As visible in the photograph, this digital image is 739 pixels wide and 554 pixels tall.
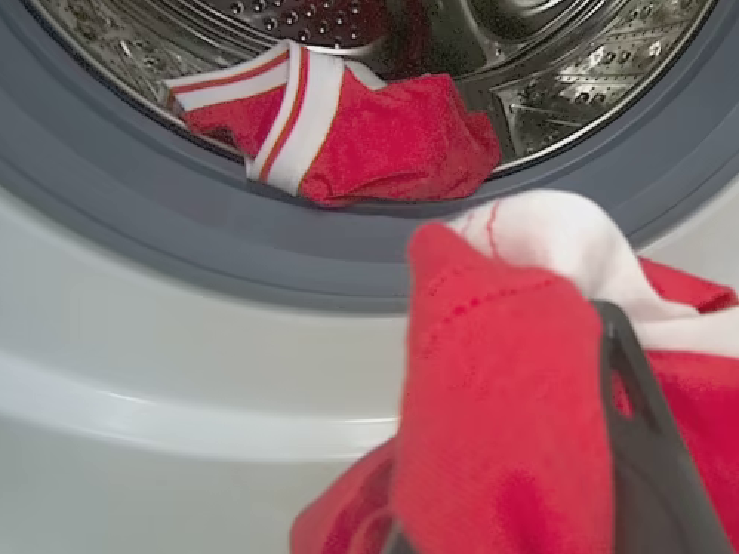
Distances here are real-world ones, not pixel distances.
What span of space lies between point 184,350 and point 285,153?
0.284ft

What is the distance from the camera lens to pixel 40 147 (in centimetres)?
25.9

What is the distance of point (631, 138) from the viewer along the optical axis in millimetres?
300

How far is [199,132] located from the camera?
1.084 feet

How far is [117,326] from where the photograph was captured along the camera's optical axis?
1.018 feet

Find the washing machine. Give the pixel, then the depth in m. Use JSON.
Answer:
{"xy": [79, 391], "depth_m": 0.327}

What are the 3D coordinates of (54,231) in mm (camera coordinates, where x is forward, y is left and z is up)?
(277, 101, 16)

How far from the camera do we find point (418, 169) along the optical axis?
31.7 centimetres

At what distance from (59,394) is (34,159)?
0.10 m

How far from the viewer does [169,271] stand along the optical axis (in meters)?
0.29

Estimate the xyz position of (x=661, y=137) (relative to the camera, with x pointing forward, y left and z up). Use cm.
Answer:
(28.5, -11.9, 5.8)

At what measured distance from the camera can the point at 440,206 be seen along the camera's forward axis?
33.0 centimetres

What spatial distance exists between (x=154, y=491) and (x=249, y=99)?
0.571 feet

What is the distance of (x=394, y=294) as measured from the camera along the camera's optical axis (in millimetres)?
311
